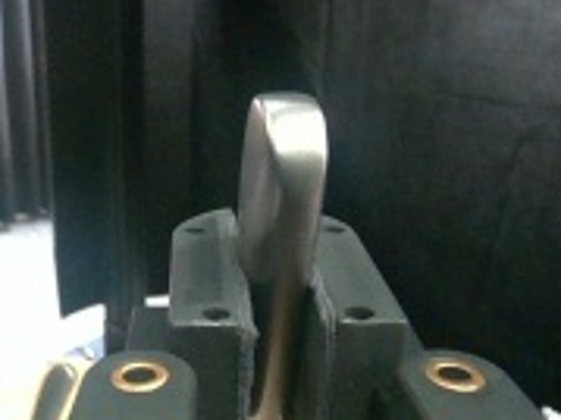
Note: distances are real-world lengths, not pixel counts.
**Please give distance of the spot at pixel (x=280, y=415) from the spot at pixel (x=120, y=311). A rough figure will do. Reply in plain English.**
The estimated distance from the spot at pixel (x=120, y=311) to the spot at pixel (x=280, y=415) is 64 in.

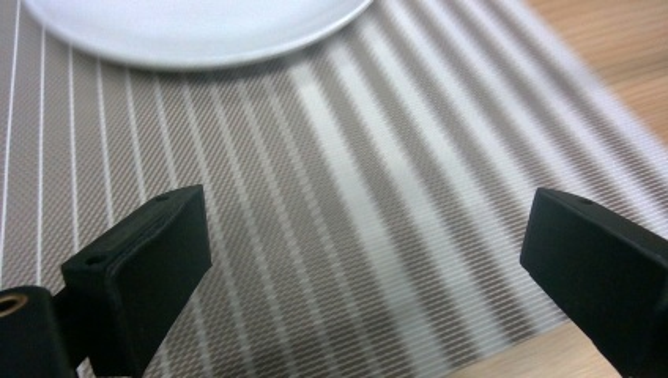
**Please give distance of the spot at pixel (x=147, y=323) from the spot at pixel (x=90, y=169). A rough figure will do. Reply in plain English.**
The estimated distance from the spot at pixel (x=90, y=169) to the spot at pixel (x=147, y=323) is 4 in.

